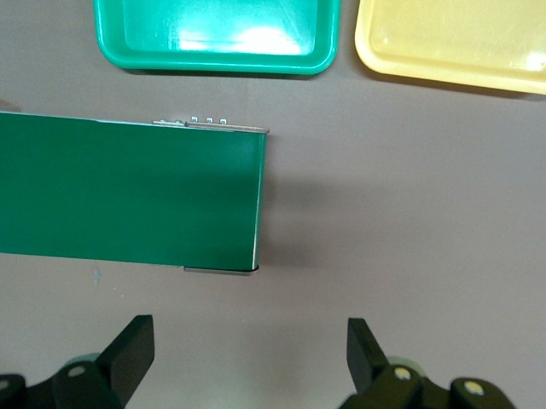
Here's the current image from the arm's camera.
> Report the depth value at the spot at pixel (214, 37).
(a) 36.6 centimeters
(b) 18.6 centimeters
a
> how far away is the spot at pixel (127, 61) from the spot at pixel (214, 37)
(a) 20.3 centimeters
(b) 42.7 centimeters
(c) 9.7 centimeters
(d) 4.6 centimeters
c
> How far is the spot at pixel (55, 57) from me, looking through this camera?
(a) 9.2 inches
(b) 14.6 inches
b
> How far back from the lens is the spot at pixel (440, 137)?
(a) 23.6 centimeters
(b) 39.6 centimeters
b
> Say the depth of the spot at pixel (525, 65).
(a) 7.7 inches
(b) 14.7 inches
b
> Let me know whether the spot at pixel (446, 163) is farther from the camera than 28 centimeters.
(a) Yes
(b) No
a
